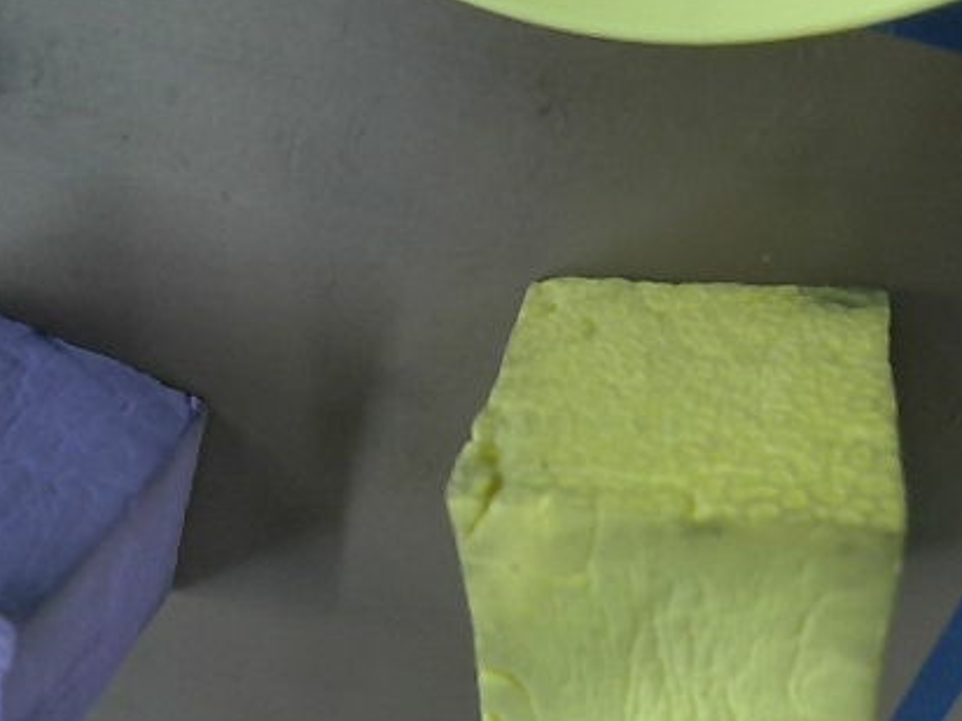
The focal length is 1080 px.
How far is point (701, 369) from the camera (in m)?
0.16
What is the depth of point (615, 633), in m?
0.14
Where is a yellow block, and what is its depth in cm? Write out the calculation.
Location: (685, 554)
Edge pixels: (458, 549), (899, 568)
Span in pixels = sqrt((899 - 458)^2 + (568 - 549)^2) = 441 px
Real span ≈ 5.6 cm
Depth = focal length * real span / span in pixels = 1080 * 5.6 / 441 = 13.7 cm
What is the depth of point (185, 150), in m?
0.18
